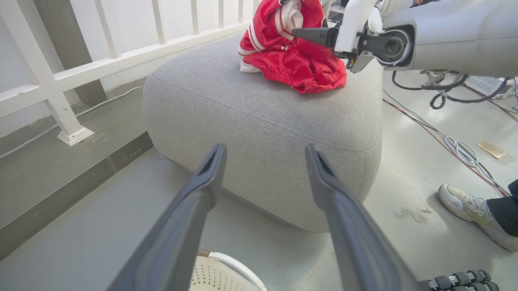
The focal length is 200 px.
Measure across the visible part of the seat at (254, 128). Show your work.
Real size ~ 50.8 cm
Endpoints: (143, 105), (381, 155)
Size in the image = sqrt((381 - 143)**2 + (155 - 105)**2) = 243 px
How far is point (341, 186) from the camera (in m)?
0.079
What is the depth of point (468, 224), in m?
0.616
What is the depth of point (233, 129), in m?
0.368
